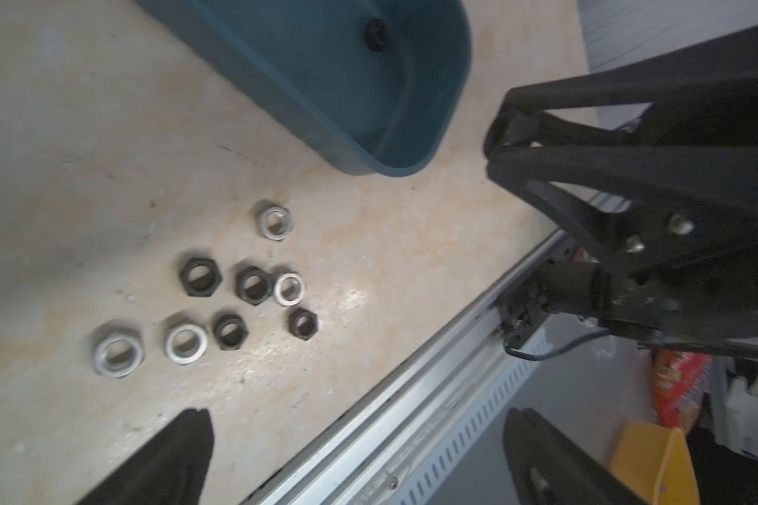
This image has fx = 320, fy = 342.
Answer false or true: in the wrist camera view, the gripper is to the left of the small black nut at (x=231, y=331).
false

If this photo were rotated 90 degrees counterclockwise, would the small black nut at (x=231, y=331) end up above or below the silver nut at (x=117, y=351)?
above

